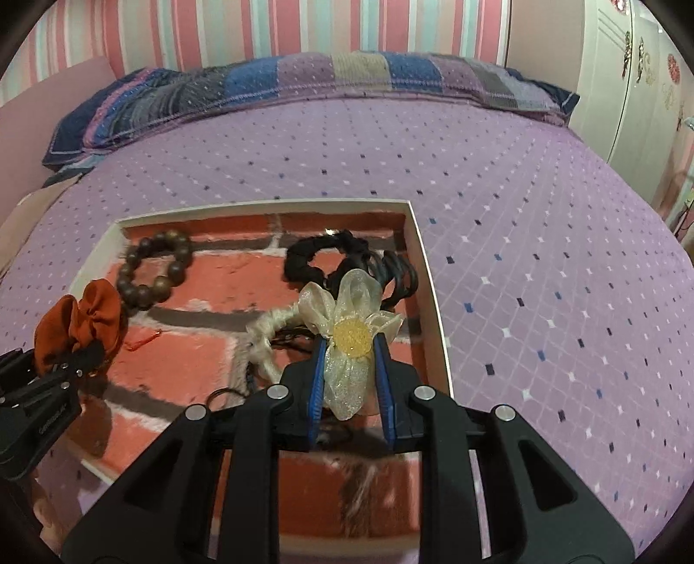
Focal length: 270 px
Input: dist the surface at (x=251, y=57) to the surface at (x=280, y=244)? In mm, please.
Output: 1375 millimeters.
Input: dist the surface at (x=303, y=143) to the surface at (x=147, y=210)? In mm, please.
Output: 267 millimeters.
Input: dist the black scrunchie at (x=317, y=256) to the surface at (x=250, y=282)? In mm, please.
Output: 60 millimeters.
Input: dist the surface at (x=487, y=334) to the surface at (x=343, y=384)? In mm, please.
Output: 125 millimeters.
